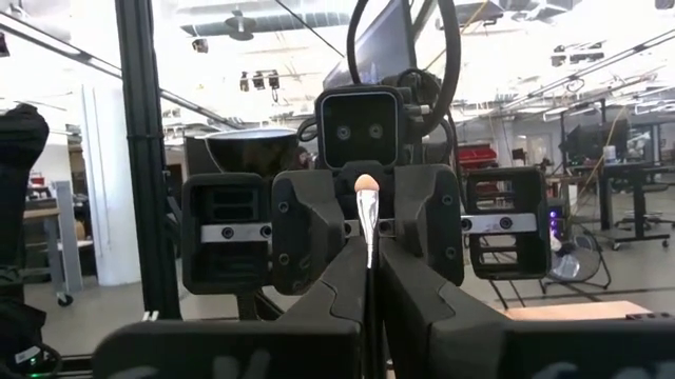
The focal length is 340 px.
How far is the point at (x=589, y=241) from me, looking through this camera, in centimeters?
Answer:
296.7 centimeters
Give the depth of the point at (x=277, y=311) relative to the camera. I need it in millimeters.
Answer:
458 millimeters
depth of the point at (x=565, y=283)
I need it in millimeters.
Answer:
2779 millimeters
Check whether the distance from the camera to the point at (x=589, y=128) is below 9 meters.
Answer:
yes
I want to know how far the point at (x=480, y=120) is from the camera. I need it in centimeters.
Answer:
400.0 centimeters
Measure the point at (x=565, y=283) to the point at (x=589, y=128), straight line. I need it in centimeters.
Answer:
197.0 centimeters
